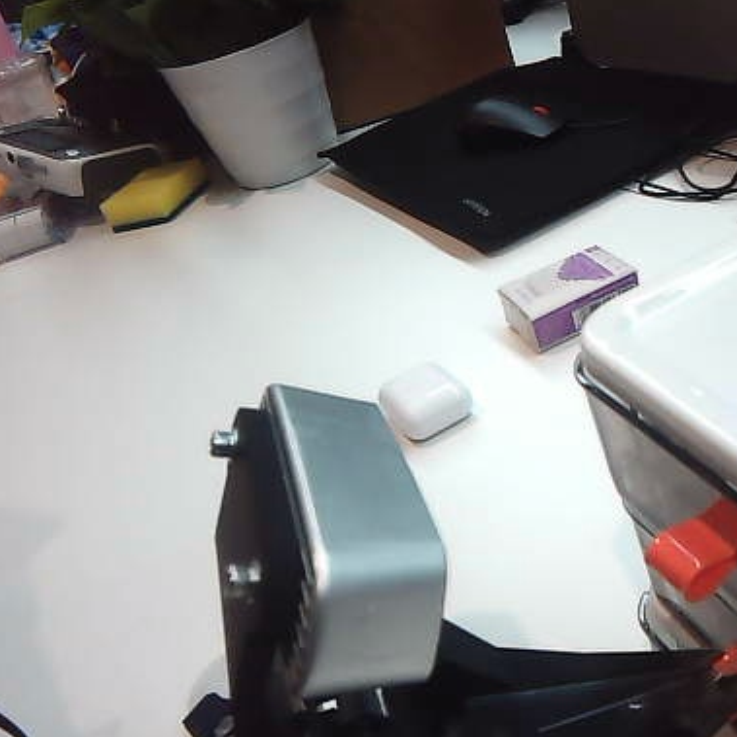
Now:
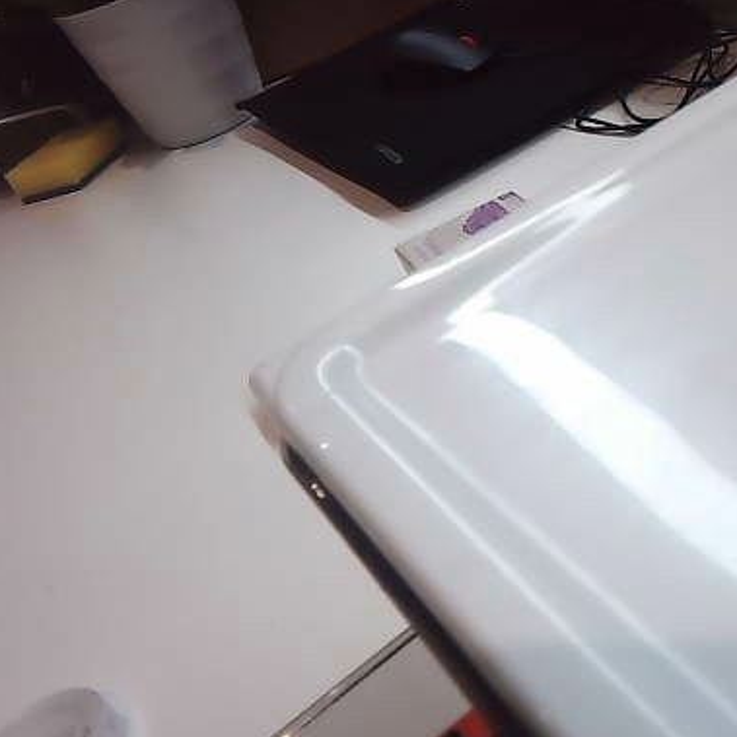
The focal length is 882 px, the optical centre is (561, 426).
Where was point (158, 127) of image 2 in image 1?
[243, 169]
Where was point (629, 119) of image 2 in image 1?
[688, 187]
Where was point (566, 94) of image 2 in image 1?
[631, 162]
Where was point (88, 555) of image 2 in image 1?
hidden
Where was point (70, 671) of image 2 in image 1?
hidden
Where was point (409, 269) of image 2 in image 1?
[514, 305]
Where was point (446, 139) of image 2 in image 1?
[526, 196]
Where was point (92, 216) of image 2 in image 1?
[187, 247]
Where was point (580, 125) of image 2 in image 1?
[643, 189]
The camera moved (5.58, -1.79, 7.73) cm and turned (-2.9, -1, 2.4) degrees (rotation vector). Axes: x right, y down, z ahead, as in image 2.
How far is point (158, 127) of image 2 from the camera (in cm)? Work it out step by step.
In image 1: (243, 169)
Lens distortion: small
With the camera's turn undone = (243, 169) rotated by (2.9, 1, -2.4) degrees = (244, 135)
Disparity in x = 244 - 158 = 86 px
Pixels from centre = 244 - 561 = -317 px
Depth = (focal length * move right - pixels from centre * move ahead) / disparity = (882 * 5.58 - (-317) * 7.73) / 86 = (4921.56 - (-2450.41)) / 86 = 7371.97 / 86 = 85.7 cm
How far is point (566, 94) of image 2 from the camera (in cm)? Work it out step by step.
In image 1: (631, 162)
Lens distortion: small
With the camera's turn undone = (631, 162) rotated by (2.9, 1, -2.4) degrees = (636, 109)
Disparity in x = 636 - 566 = 70 px
Pixels from centre = 636 - 561 = 75 px
Depth = (focal length * move right - pixels from centre * move ahead) / disparity = (882 * 5.58 - 75 * 7.73) / 70 = (4921.56 - 579.75) / 70 = 4341.81 / 70 = 62.0 cm
